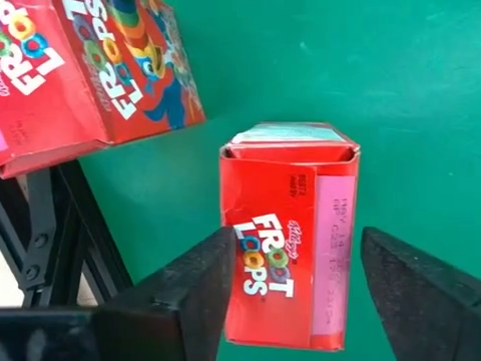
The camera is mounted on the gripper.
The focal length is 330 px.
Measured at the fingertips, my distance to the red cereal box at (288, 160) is 3 centimetres.
